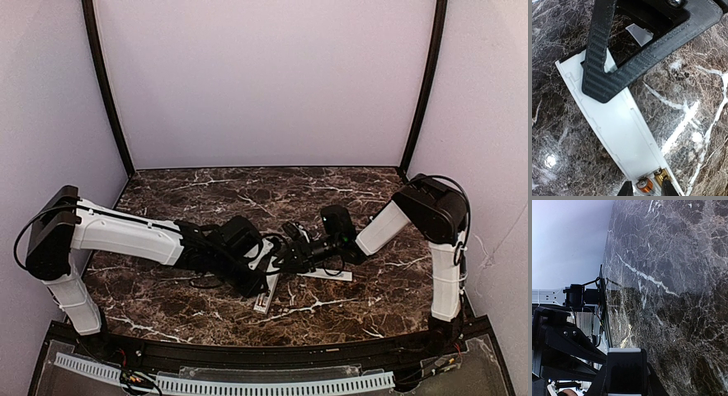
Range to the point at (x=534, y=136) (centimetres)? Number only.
12.6
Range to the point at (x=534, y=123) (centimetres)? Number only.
12.7
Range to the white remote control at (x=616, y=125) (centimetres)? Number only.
8.9
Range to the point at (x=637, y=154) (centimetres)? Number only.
9.5
